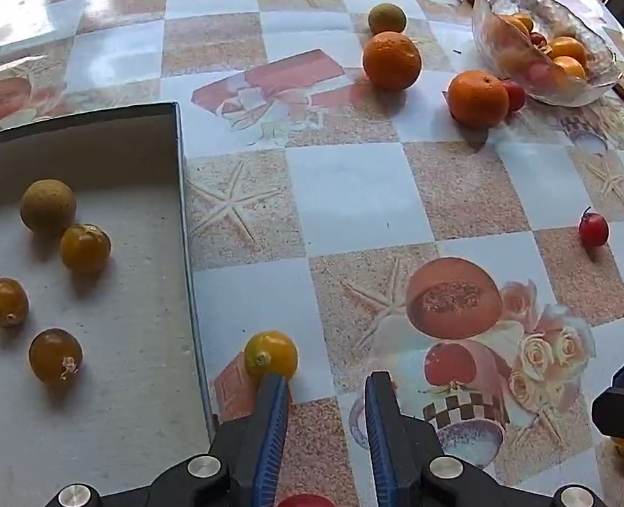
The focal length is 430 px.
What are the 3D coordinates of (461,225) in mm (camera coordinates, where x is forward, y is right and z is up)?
(218, 79, 15)

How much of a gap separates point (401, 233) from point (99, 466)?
175 mm

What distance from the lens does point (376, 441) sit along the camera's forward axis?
3.57 inches

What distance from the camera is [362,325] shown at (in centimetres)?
18.8

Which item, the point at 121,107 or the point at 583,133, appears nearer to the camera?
the point at 121,107

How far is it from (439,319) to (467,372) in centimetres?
2.9

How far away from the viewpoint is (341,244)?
0.667 ft

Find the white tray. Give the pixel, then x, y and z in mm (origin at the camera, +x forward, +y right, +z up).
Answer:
(143, 245), at (186, -77, 4)

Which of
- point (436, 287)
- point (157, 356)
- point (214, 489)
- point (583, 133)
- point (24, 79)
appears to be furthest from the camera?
point (583, 133)

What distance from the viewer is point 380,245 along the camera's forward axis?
20.6 cm

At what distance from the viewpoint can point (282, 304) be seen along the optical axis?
0.19 meters

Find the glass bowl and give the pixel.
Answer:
[595, 85]

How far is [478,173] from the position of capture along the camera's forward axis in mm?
236

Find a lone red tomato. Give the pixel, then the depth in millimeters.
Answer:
(593, 229), 217 millimeters

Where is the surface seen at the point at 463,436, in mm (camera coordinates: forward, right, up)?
(172, 68, -82)

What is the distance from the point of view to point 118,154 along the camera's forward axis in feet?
0.64

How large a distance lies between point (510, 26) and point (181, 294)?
253mm

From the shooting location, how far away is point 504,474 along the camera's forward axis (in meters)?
0.17

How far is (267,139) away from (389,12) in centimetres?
13.6

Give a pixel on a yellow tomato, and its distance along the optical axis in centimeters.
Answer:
(269, 354), 15.9 centimeters

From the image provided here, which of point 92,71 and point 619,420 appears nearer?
point 619,420
